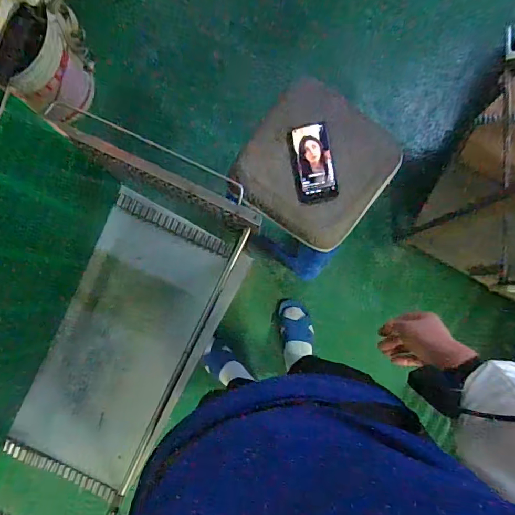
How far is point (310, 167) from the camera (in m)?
0.864
